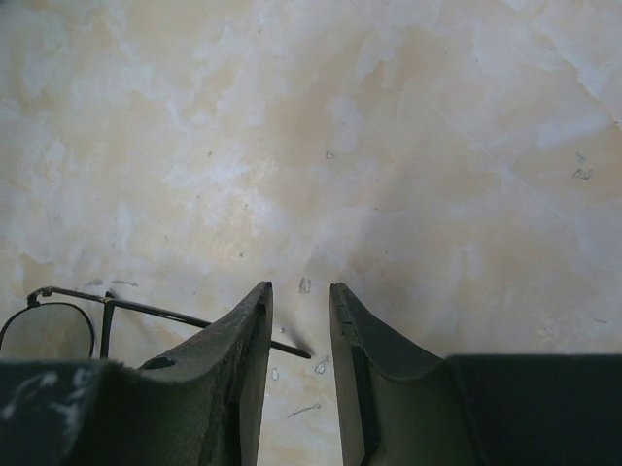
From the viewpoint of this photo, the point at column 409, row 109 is 16.2 cm away.
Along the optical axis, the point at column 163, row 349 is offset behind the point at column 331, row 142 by 3.5 cm.
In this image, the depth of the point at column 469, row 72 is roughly 15.4 cm.
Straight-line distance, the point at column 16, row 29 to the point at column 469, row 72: 26.7 cm.
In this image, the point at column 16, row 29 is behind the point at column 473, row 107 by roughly 8.0 cm.
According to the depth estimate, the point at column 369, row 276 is 17.0 cm from the camera.
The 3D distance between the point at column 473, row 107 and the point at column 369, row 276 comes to 8.3 cm.
